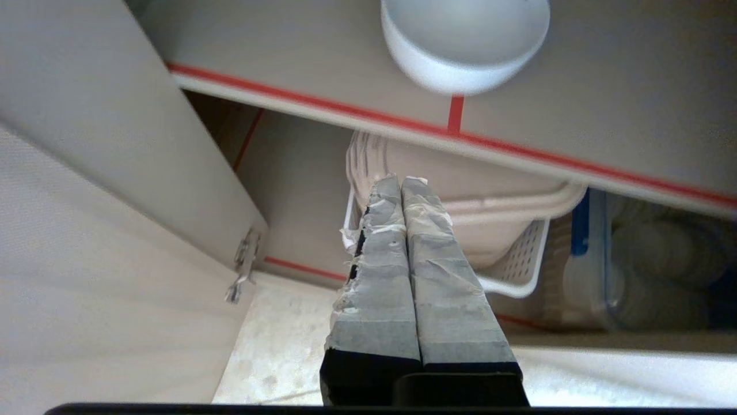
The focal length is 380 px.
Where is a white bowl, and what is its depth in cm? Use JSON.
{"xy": [462, 42], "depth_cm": 28.7}
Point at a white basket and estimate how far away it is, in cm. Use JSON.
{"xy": [513, 286], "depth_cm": 47.4}
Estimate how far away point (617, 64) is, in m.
0.32
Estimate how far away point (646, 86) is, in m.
0.31
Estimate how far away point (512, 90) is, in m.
0.30
